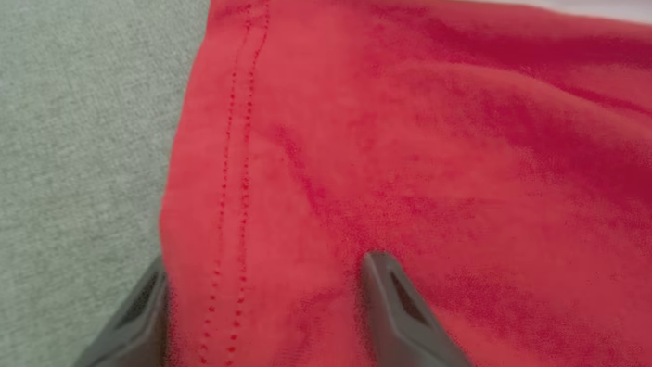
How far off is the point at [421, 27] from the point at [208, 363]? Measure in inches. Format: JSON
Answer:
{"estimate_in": 4.6}
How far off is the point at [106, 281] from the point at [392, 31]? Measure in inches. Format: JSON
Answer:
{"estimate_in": 4.3}
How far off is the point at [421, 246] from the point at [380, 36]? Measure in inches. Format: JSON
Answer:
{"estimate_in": 2.8}
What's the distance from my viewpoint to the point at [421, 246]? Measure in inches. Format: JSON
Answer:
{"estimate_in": 4.1}
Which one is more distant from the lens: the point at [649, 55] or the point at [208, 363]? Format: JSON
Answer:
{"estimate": "point at [649, 55]"}
